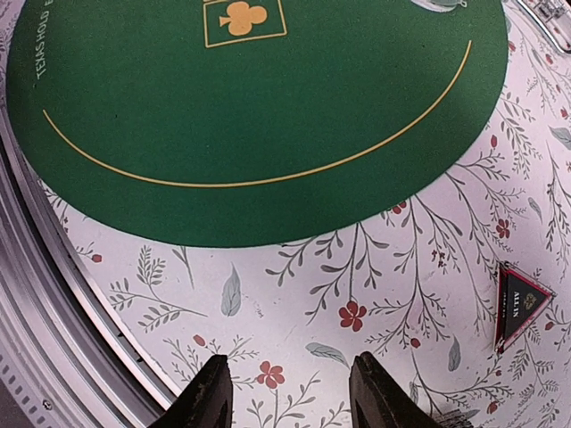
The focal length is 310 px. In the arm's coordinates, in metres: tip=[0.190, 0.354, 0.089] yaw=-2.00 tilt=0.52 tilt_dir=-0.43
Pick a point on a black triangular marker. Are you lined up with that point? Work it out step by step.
Black triangular marker: at (522, 298)
Going straight down, the gripper lands at: (289, 311)
Error right in the picture: about 0.167 m
Error up in the picture: about -0.006 m (measured parallel to the ground, though from here the point appears above the landing spot)
Picture right, in the arm's axes = (cos(yaw), sin(yaw)) = (cos(-2.00), sin(-2.00)) = (-0.416, -0.909)
Picture up, in the arm's axes = (-sin(yaw), cos(yaw)) = (0.909, -0.416)
Move = error right * picture right + error up * picture up = 0.167 * (-0.416, -0.909) + (-0.006) * (0.909, -0.416) = (-0.075, -0.149) m
Target = tip + move = (0.190, 0.354) + (-0.075, -0.149) = (0.115, 0.205) m
Length of the move = sqrt((-0.075)^2 + (-0.149)^2) = 0.167 m
Lined up (within 0.02 m)? 0.167 >= 0.02, so no
